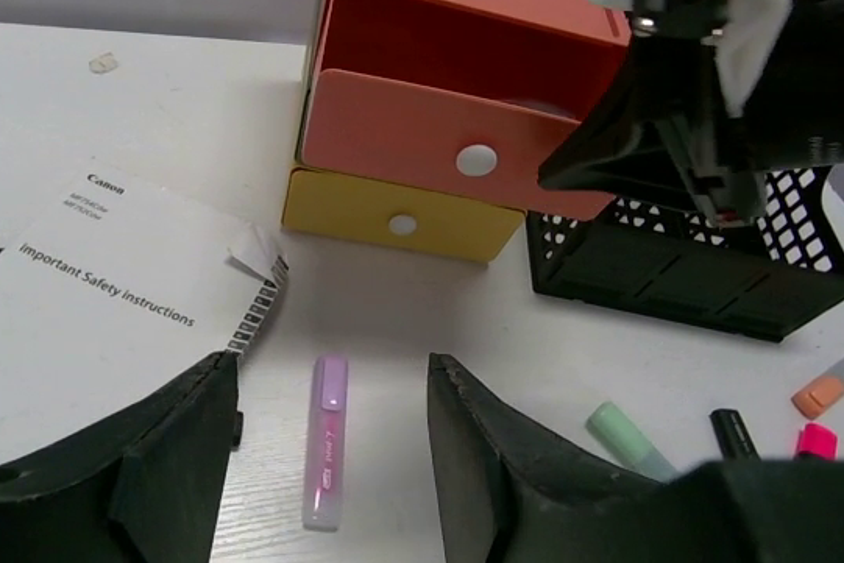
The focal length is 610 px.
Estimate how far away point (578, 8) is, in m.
0.371
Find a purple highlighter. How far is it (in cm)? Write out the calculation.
Pixel: (328, 440)
Opposite edges: (321, 531), (328, 356)
Span in pixels = sqrt((328 - 321)^2 + (531 - 356)^2) = 175 px
Real span: about 11.6 cm
Distance = focal length * real span / span in pixels = 610 * 11.6 / 175 = 40.4 cm
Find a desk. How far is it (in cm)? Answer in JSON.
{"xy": [38, 105], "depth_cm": 52.2}
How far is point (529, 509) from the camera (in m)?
0.062
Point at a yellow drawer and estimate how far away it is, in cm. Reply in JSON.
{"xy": [403, 219], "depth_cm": 48.2}
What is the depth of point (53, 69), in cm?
54.9
